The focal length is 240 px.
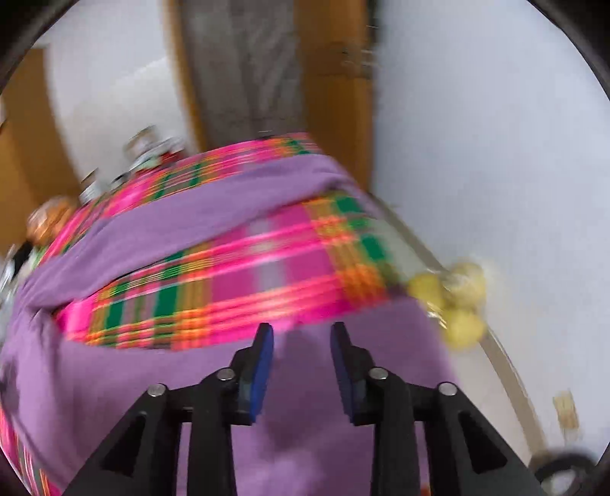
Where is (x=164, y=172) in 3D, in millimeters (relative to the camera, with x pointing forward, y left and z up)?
(448, 323, 223)

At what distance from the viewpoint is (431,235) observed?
971mm

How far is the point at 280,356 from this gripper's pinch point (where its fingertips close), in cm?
3.3

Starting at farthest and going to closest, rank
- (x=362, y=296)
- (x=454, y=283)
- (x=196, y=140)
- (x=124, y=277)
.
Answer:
(x=196, y=140) → (x=454, y=283) → (x=124, y=277) → (x=362, y=296)

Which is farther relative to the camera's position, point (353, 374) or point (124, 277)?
point (124, 277)

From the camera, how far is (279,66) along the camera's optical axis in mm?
1268

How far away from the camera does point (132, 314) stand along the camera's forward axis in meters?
0.19

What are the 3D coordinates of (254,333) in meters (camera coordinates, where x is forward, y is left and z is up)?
(0.166, 0.036, -0.048)

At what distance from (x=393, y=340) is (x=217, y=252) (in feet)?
0.60

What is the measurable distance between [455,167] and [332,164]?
69.0cm

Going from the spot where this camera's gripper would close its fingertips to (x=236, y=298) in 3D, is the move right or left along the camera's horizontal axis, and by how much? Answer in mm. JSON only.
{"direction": "left", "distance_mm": 56}

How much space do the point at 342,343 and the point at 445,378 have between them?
0.09 meters

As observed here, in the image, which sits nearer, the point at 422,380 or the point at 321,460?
the point at 321,460

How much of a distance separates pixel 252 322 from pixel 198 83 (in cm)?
182.7

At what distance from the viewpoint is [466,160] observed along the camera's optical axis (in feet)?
2.00

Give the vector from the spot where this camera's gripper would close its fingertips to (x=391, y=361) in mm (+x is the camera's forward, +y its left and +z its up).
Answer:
(7, -57, -24)

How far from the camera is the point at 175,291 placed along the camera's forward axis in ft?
0.66

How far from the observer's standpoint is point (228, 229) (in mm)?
253

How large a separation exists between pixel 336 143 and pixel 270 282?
3.779 ft

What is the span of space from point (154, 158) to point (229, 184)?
115.9 cm

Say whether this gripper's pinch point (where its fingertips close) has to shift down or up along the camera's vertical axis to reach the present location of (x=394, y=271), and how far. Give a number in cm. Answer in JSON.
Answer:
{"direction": "up", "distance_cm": 3.3}

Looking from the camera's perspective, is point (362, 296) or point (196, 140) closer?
point (362, 296)

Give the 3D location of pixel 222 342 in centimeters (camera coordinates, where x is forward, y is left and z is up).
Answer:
(16.3, 6.0, -5.6)

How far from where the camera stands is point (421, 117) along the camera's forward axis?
73.0cm

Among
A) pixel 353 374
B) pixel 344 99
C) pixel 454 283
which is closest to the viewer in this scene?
pixel 353 374

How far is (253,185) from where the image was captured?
293mm

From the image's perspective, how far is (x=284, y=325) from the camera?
0.551ft
